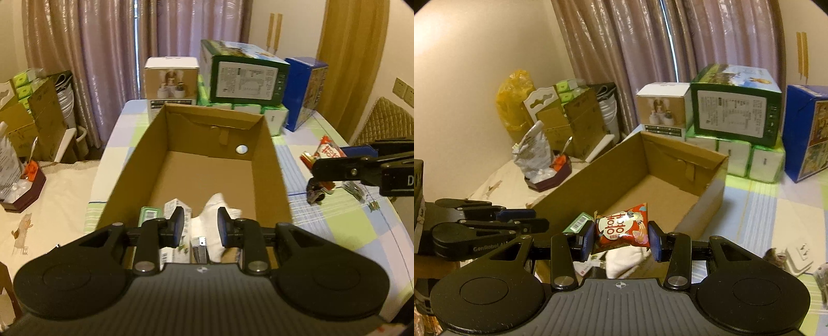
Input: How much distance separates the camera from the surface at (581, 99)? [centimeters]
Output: 119.2
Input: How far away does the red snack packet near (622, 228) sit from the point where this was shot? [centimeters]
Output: 13.2
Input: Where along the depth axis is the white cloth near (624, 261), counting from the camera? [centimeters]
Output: 29.7
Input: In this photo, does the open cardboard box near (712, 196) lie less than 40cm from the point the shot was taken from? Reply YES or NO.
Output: YES
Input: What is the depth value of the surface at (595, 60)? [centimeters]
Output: 155.0
